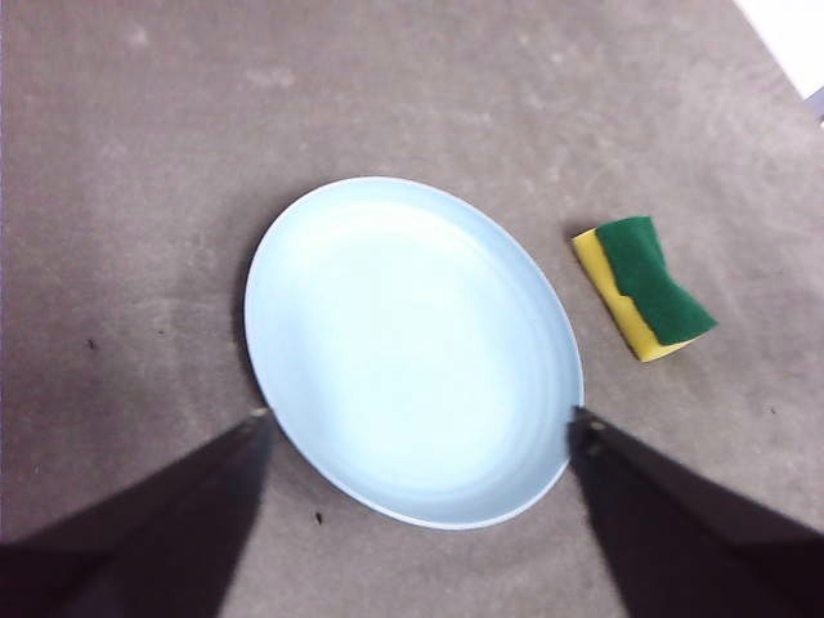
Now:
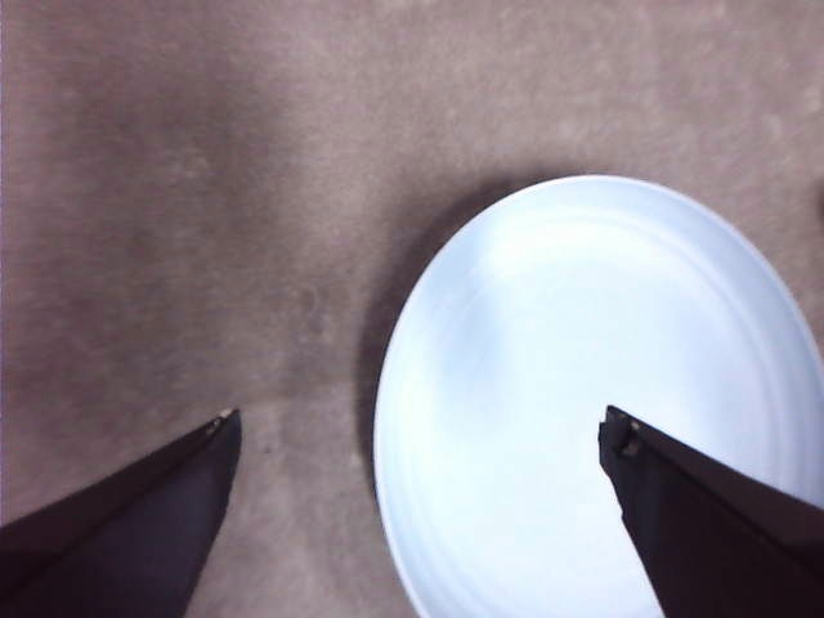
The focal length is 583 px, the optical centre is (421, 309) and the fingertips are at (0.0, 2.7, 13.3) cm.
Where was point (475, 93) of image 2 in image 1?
[320, 138]
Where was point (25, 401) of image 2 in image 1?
out of view
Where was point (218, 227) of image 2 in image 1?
[132, 188]
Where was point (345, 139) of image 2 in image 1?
[226, 151]
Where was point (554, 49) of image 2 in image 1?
[374, 122]
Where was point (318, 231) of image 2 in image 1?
[206, 200]
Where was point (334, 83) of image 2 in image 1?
[220, 118]
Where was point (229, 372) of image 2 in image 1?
[134, 276]
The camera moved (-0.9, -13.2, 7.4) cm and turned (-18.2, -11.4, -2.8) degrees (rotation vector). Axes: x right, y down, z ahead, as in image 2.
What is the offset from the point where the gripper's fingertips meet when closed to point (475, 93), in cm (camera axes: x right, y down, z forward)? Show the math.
In image 1: (320, 138)
Lens distortion: small
Corrected for the turn = (320, 138) rotated by (18.2, 11.4, 2.8) degrees = (446, -91)
Shift in y = -91 - 93 = -184 px
Pixels from centre = -91 - 309 = -400 px
Depth = (focal length · move down - pixels from centre · move ahead) / shift = (583 · (-13.2) - (-400) · 7.4) / (-184) = (-7695.6 - (-2960)) / (-184) = -4735.6 / (-184) = 25.7 cm
Right of the camera = (x - centre x) · depth / focal length = (475 - 421) · 25.7 / 583 = 2.4 cm
Down from the camera = (y - centre y) · depth / focal length = (93 - 309) · 25.7 / 583 = -9.5 cm
Offset = (right, down, depth) - fingertips = (2.4, -9.5, 25.7) - (0.0, 2.7, 13.3) = (2.4, -12.2, 12.4) cm
Between the fingers? no
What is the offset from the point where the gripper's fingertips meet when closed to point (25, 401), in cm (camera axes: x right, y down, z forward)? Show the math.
In image 1: out of view, so can't triangulate
Depth by eye ≈ 18.6 cm
Right of the camera = (x - centre x) · depth / focal length = (25 - 421) · 18.6 / 583 = -12.6 cm
Down from the camera = (y - centre y) · depth / focal length = (401 - 309) · 18.6 / 583 = 2.9 cm
Offset = (right, down, depth) - fingertips = (-12.6, 2.9, 18.6) - (0.0, 2.7, 13.3) = (-12.6, 0.2, 5.3) cm
Between the fingers? no
